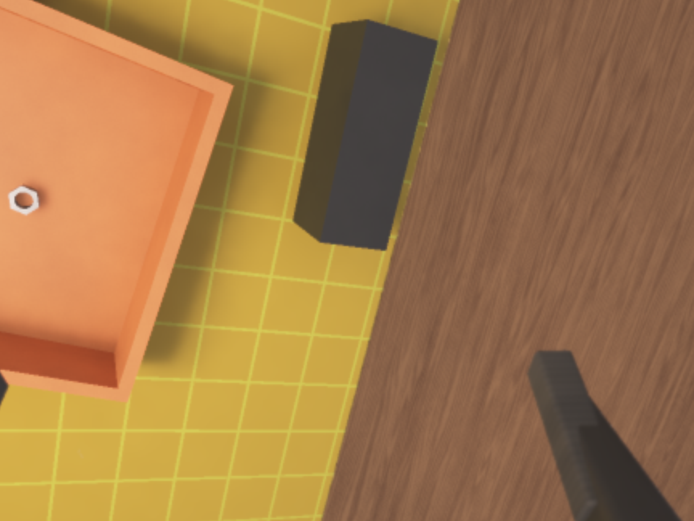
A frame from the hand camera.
Input: Give me the depth of the block at (x=362, y=132). Report lengths in inches. Just the number.
Output: 12.6
Input: Give me the depth of the nut at (x=23, y=208). Report lengths in inches. Just the number.
Output: 12.0
Input: Give me the depth of pixel (x=98, y=248). Report lengths in inches. Just the number.
Output: 13.0
Input: Give me the depth of pixel (x=203, y=143). Report lengths in inches. Just the number.
Output: 11.5
Input: Give me the depth of pixel (x=36, y=287). Report lengths in inches. Just the number.
Output: 12.7
Input: Give me the depth of pixel (x=100, y=282). Report lengths in inches. Just the number.
Output: 13.2
Input: what depth is pixel (x=587, y=84) at
Report lengths in inches. Just the number.
Output: 57.9
Input: How far does pixel (x=636, y=253) lie from the point of view of this shot in inches? Just the number.
Output: 67.3
